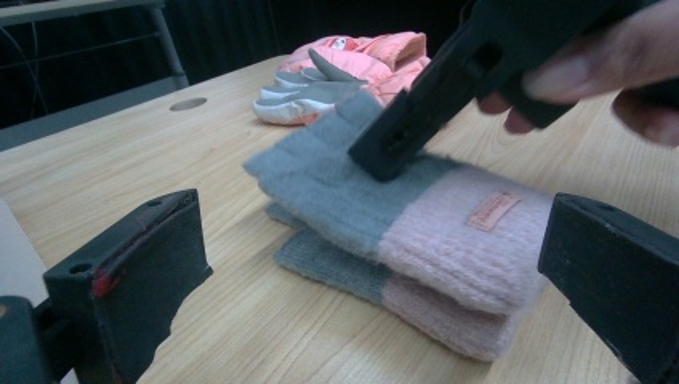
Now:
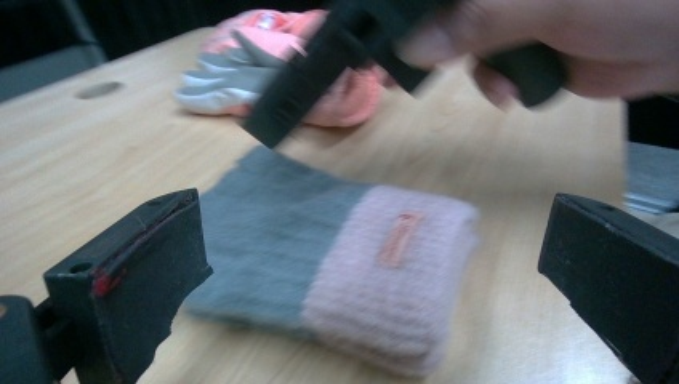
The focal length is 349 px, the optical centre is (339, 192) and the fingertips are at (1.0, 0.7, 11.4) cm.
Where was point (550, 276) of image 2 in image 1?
[636, 268]
